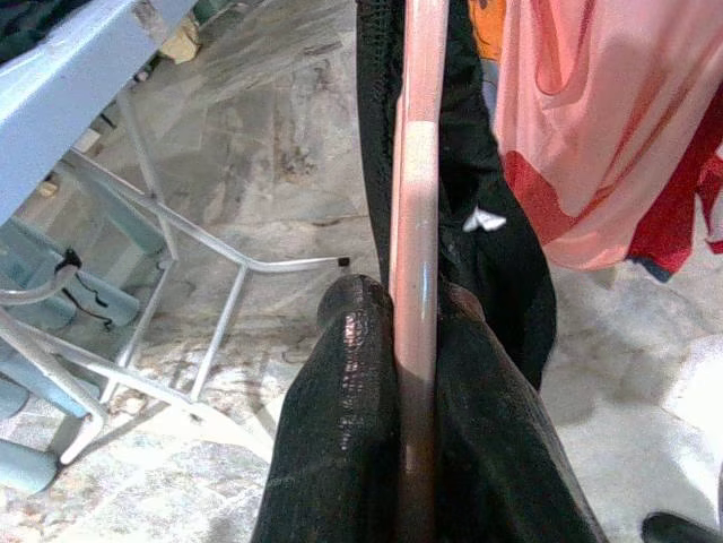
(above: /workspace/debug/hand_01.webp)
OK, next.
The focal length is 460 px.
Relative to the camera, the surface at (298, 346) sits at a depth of 100.4 cm.
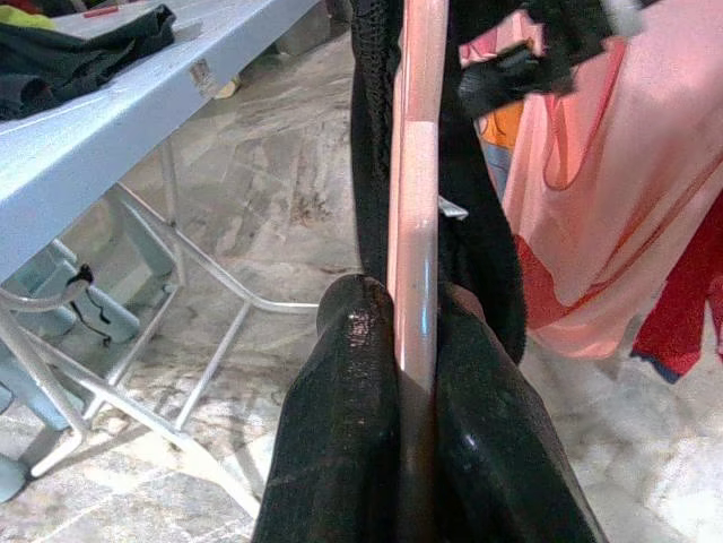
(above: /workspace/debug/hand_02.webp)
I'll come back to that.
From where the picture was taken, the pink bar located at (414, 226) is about 7.4 cm away.
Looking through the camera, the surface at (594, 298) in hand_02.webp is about 64.1 cm away.
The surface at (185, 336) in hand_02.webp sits 117.0 cm from the camera.
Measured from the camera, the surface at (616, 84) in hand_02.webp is 48.5 cm away.
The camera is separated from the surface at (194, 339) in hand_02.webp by 115.4 cm.
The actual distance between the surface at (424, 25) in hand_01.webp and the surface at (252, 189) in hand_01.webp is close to 137.1 cm.
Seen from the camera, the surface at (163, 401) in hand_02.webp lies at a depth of 105.0 cm.
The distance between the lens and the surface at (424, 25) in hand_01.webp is 8.2 cm.
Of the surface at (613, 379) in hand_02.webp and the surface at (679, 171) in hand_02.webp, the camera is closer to the surface at (679, 171) in hand_02.webp.
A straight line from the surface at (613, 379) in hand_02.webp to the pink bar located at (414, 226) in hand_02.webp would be 98.0 cm long.
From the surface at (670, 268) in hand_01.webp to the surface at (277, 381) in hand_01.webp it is 74.3 cm.
